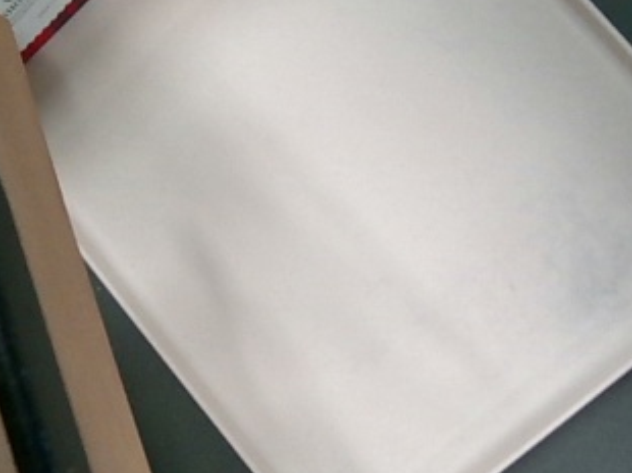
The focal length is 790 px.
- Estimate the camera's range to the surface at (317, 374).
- Approx. 0.393 m
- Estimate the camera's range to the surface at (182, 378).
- Approx. 0.405 m
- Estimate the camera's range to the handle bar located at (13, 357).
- Approx. 0.124 m
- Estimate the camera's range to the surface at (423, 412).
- Approx. 0.382 m
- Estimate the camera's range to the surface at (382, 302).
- Approx. 0.387 m
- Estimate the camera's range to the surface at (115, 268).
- Approx. 0.415 m
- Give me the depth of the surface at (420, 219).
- Approx. 0.384 m
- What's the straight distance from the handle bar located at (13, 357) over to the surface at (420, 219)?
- Approx. 0.280 m
